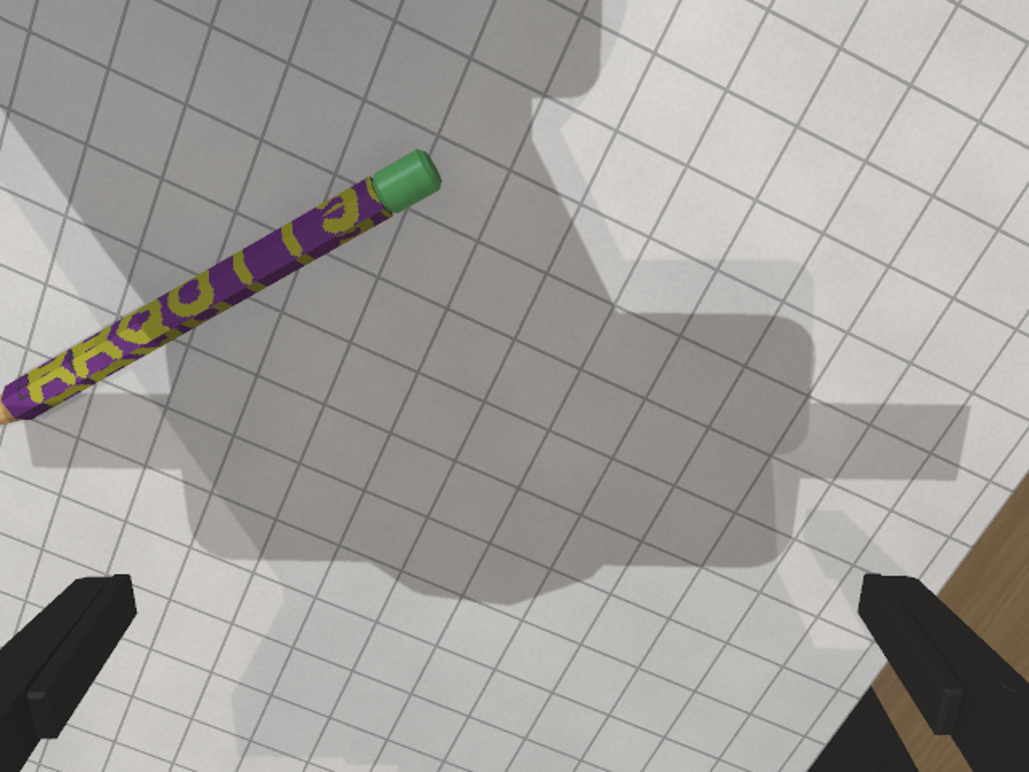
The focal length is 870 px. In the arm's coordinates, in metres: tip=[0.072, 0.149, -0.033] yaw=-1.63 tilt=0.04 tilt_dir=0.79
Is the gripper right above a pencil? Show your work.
Pencil: pixel (222, 287)
Where the gripper would land: (510, 421)
Offset right in the picture ≈ -0.053 m
Offset up in the picture ≈ 0.030 m
Picture right, in the arm's axes = (cos(yaw), sin(yaw)) = (cos(-1.63), sin(-1.63)) = (-0.059, -0.998)
Picture up, in the arm's axes = (-sin(yaw), cos(yaw)) = (0.998, -0.059)
Move = offset right × picture right + offset up × picture up = -0.053 × (-0.059, -0.998) + 0.030 × (0.998, -0.059) = (0.033, 0.051) m
New position = tip + move = (0.072, 0.149) + (0.033, 0.051) = (0.105, 0.200) m
Distance to move = √(0.033² + 0.051²) = 0.061 m
Lined up (within 0.02 m)? 0.061 ≥ 0.02, so no
